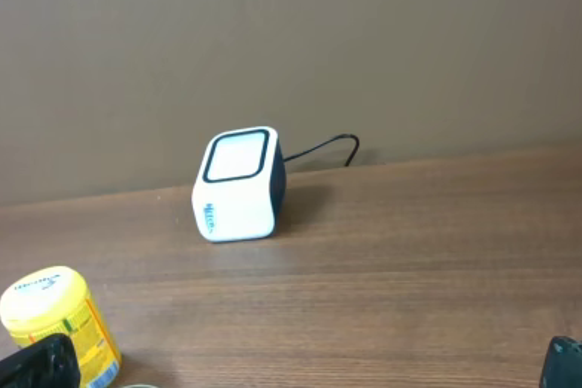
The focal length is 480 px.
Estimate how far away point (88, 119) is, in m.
0.718
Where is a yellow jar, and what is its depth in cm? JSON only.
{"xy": [45, 306], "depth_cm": 32.9}
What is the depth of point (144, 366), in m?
0.383
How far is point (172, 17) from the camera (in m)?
0.624
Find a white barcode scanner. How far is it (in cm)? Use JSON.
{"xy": [241, 180], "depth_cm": 52.0}
